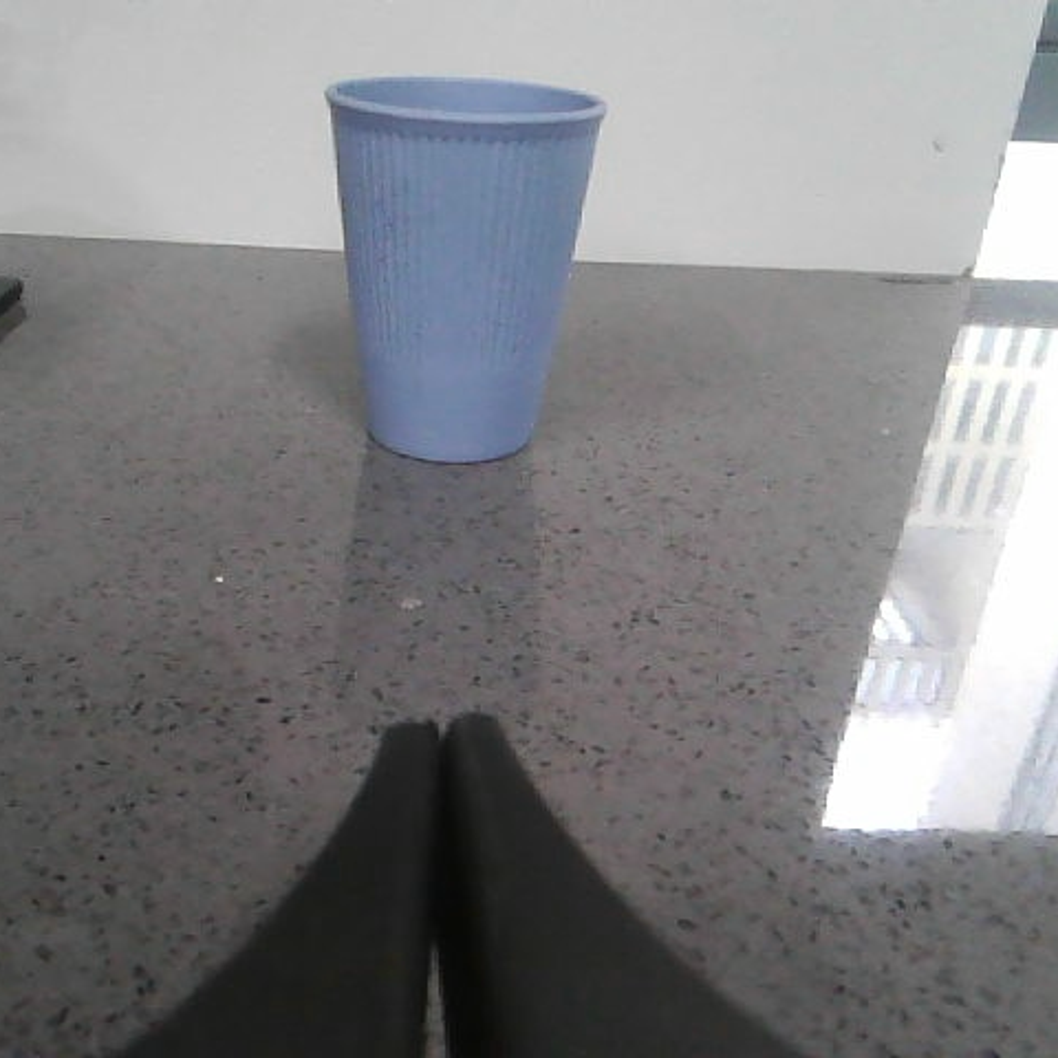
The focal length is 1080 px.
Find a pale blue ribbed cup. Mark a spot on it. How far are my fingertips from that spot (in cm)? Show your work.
Where the fingertips would meet: at (460, 799), depth ≈ 11.7 cm
Pale blue ribbed cup: at (466, 265), depth ≈ 29.8 cm
Forward = object depth - fingertip depth = 29.8 - 11.7 = 18.1 cm
Right of the fingertips ≈ 0.3 cm
Down from the fingertips ≈ -9.8 cm
Straight-line distance = √(forward² + right² + down²) = √(18.1² + 0.3² + (-9.8)²) = 20.6 cm
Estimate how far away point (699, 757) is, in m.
0.225
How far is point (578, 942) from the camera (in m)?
0.074
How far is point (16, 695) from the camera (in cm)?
23.1
